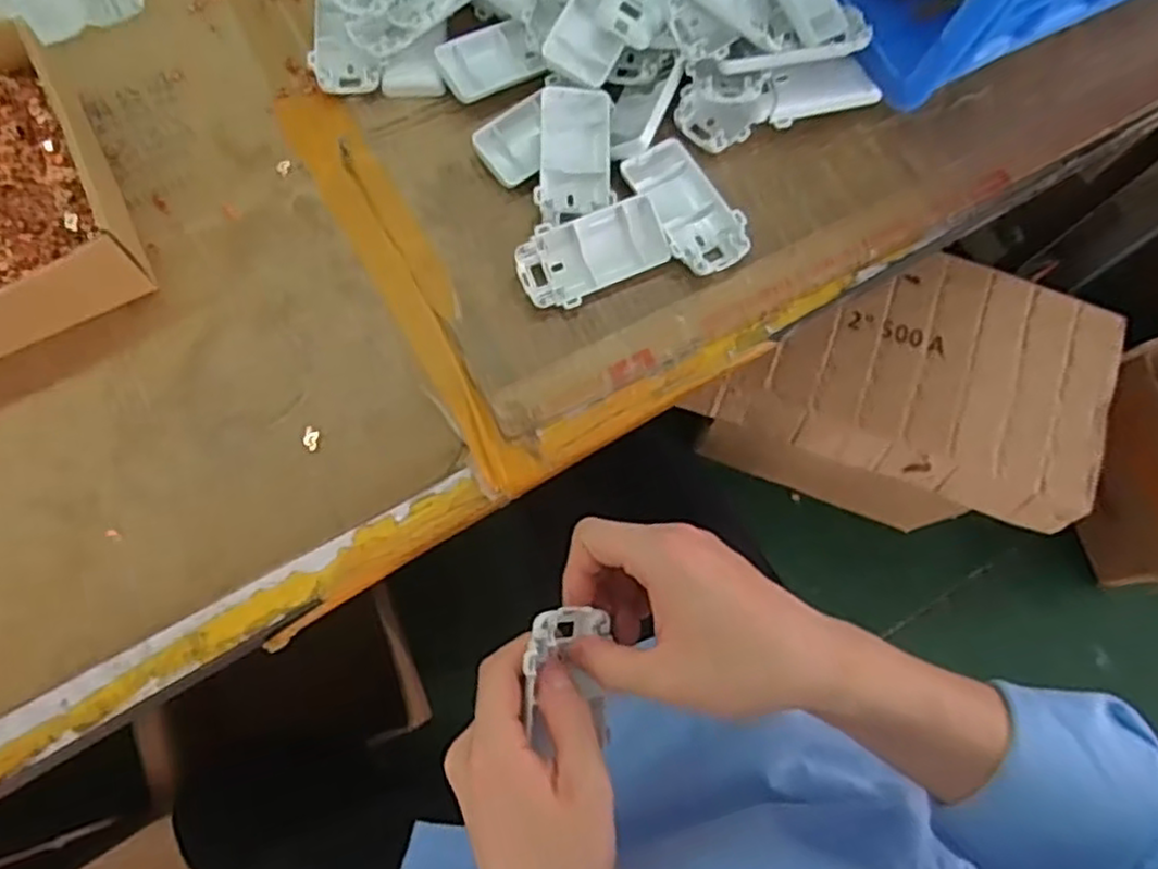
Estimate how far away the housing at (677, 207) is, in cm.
51.8
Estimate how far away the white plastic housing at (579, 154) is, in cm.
51.6
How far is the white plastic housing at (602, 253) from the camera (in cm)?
50.0
